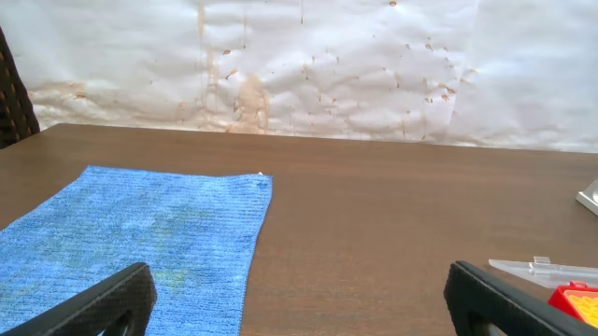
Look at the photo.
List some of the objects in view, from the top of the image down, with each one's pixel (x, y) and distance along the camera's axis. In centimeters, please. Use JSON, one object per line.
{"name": "blue cloth", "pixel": [196, 235], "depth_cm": 35.7}
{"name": "white plastic object", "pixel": [541, 272], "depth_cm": 32.1}

